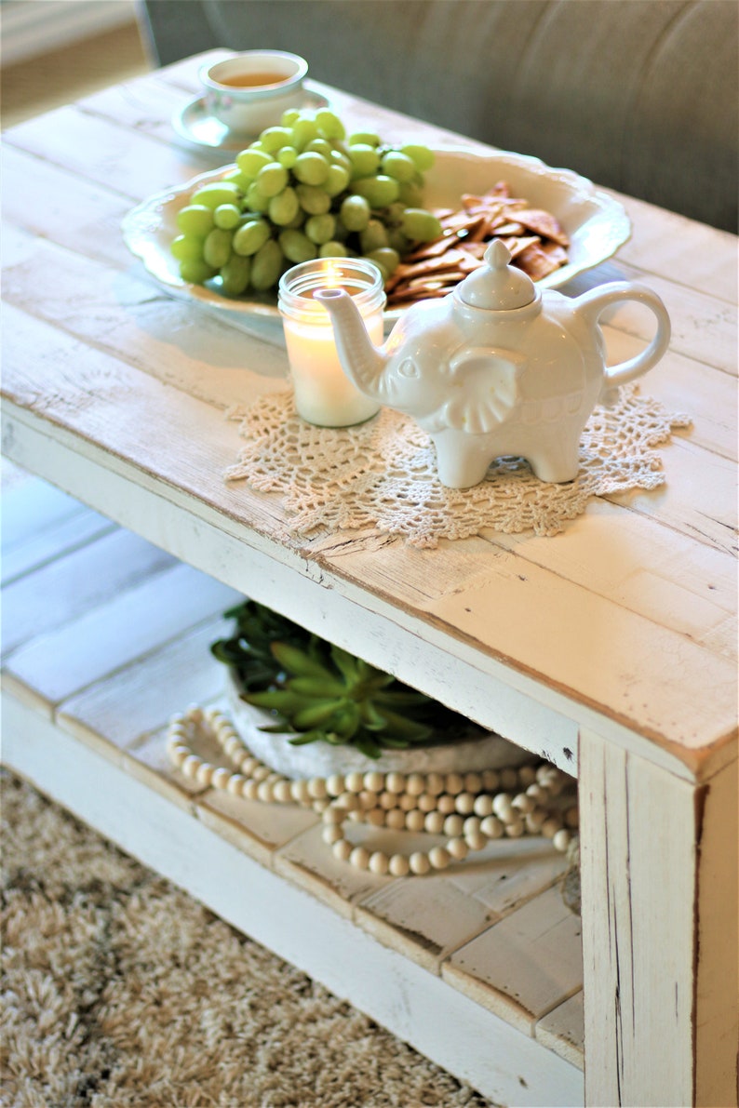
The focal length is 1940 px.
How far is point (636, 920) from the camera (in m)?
1.024
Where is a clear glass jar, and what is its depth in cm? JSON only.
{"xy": [318, 338], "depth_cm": 115.9}
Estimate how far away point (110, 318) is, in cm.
133.1
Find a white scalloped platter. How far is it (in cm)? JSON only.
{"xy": [437, 192], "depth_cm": 143.9}
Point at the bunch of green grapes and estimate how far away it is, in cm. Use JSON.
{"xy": [304, 205], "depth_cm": 128.7}
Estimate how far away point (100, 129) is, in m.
1.625
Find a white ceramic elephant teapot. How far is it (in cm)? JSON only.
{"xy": [495, 366], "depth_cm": 107.7}
